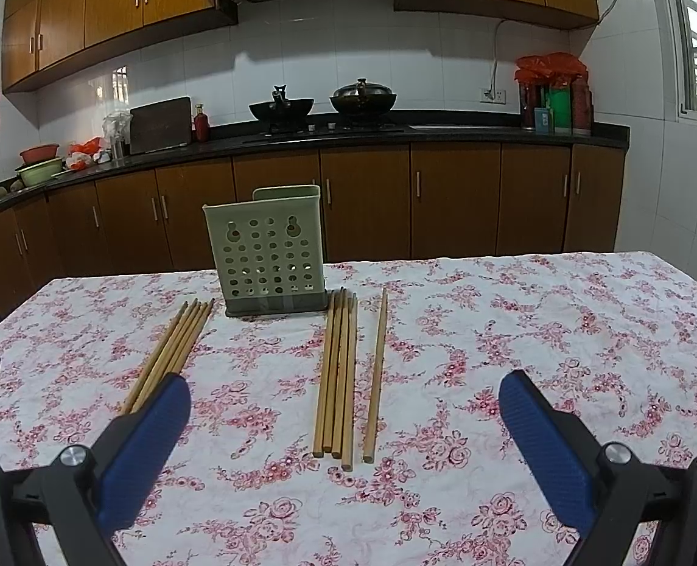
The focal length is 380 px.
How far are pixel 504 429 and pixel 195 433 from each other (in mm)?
253

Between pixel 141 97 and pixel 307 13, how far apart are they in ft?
3.679

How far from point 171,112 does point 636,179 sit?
2562 millimetres

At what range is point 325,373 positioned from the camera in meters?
0.343

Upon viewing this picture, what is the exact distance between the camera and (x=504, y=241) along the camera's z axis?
1.664 m

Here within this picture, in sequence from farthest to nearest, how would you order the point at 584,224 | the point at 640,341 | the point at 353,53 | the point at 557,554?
the point at 353,53, the point at 584,224, the point at 640,341, the point at 557,554

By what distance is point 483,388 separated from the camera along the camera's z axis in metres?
0.312

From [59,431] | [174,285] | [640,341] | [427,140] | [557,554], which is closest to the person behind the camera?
[557,554]

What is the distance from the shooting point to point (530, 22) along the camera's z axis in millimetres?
1642

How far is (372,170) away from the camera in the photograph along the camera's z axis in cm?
152.8

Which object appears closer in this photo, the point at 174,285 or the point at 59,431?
the point at 59,431

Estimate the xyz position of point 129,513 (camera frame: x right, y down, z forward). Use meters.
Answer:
(-0.052, 0.056, 0.066)

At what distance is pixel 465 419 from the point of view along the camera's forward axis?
28.3 cm

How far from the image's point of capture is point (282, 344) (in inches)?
15.59

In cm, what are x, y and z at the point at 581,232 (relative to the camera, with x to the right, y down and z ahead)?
(118.9, -25.2, 163.5)

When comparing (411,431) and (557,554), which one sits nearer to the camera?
(557,554)

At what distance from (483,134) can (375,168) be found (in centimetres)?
50.3

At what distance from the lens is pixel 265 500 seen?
0.725 feet

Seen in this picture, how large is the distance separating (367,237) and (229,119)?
43.26 inches

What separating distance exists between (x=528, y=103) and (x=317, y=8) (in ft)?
4.298

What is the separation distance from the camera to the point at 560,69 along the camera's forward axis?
5.195ft

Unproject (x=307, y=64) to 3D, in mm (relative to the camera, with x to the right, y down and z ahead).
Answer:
(-229, -1213, 1816)
